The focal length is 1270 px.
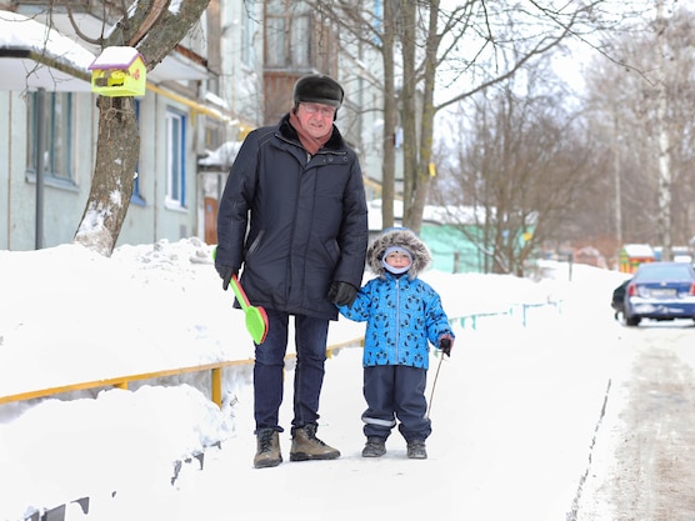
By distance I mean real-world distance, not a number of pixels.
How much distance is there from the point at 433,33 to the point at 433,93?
2457 mm

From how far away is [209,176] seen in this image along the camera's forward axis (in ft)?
90.1

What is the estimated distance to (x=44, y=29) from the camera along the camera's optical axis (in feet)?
42.0

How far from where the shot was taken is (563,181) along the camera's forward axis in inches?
1162

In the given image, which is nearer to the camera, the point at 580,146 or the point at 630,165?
the point at 580,146

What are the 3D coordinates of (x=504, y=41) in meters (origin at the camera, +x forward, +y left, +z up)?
(12.85, -1.59, 2.22)

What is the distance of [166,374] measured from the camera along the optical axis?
21.6 ft

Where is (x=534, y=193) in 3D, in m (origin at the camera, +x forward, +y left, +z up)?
(29.54, -4.36, 1.58)

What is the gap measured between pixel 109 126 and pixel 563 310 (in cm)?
1964

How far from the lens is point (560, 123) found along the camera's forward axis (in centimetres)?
3067

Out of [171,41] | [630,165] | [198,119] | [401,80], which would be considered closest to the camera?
[171,41]

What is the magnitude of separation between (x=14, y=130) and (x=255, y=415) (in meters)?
10.8

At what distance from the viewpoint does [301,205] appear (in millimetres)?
6166

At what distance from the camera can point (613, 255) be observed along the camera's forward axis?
65.2 m

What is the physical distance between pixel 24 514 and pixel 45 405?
85cm

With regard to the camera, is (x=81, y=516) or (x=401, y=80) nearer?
(x=81, y=516)

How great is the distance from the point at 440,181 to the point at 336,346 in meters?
25.6

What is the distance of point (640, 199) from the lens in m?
74.0

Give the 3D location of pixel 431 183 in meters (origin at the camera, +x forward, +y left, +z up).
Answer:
(30.23, -2.02, 1.85)

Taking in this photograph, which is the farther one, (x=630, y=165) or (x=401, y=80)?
(x=630, y=165)

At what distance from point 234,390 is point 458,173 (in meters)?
23.7

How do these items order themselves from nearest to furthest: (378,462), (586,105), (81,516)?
(81,516)
(378,462)
(586,105)

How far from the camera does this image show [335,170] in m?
6.25
